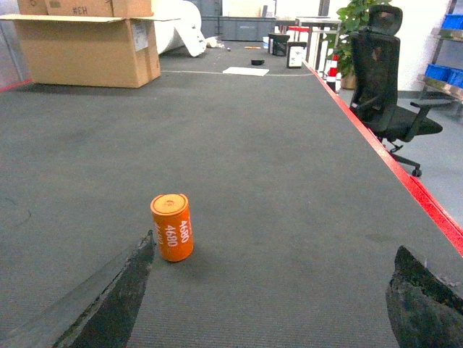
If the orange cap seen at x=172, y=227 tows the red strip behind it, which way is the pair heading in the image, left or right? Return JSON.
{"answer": "left"}
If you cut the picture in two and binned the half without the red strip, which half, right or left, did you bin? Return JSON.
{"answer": "left"}
